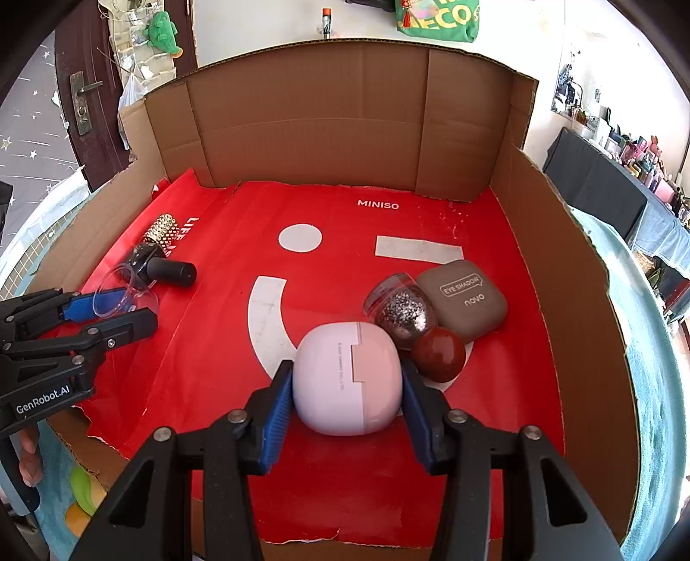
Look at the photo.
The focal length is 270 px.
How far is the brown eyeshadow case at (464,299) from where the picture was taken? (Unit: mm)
Approximately 127 mm.
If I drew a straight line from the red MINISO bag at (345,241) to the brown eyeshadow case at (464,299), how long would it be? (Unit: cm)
Approximately 9.5 cm.
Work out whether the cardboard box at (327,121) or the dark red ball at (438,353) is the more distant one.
The cardboard box.
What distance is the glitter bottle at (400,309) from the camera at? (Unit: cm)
Approximately 11.9 cm.
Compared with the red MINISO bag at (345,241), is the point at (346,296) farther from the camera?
No.
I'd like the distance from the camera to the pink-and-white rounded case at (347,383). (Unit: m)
Approximately 0.093 m.
